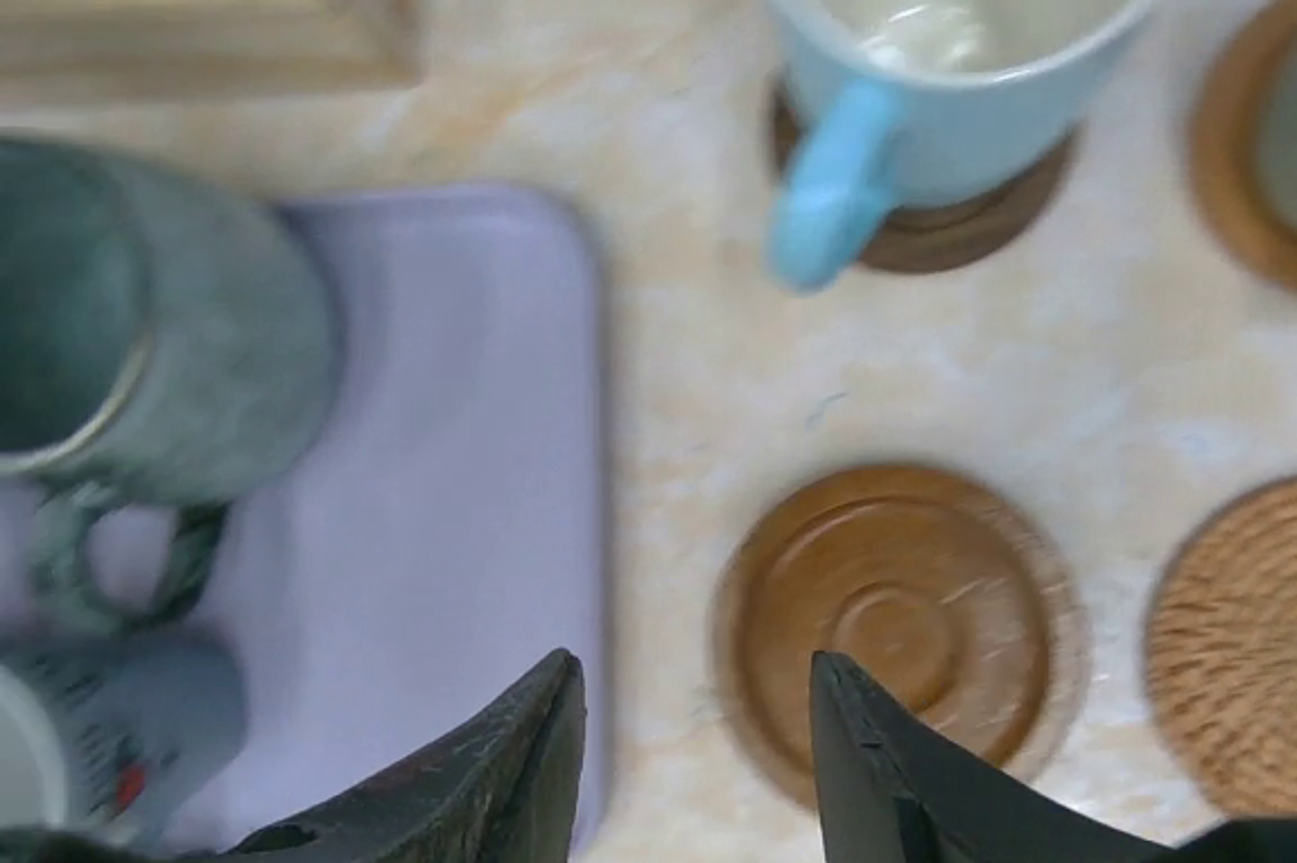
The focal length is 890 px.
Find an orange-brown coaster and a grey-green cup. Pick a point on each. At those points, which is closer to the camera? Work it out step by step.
Orange-brown coaster: at (907, 570), depth ≈ 26.1 cm
Grey-green cup: at (168, 340), depth ≈ 20.7 cm
Depths: 20.7 < 26.1
Answer: grey-green cup
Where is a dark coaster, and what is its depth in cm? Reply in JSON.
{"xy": [920, 238], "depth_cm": 25.7}
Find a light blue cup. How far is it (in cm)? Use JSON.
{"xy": [927, 102], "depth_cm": 16.4}
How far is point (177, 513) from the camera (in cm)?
26.9
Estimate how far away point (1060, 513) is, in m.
0.26
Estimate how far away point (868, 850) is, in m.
0.10
